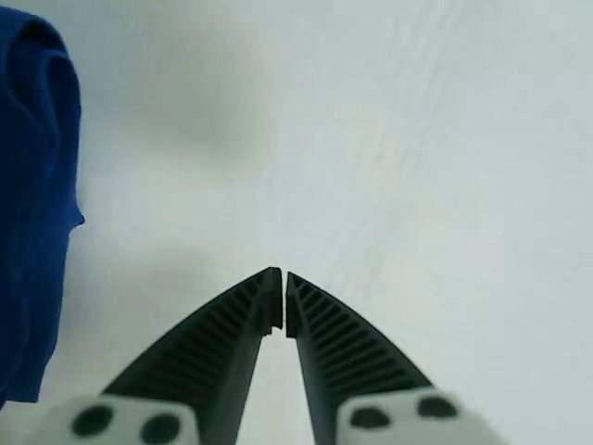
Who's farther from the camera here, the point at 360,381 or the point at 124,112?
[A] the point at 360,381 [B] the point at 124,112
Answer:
B
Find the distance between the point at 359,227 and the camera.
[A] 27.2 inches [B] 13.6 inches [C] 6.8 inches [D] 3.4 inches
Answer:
C
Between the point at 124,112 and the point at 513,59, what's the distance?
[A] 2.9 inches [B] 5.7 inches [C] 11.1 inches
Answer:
B
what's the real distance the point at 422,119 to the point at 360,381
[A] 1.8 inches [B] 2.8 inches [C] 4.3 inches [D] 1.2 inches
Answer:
C
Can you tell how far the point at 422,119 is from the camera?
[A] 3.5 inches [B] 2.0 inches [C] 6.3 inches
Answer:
C
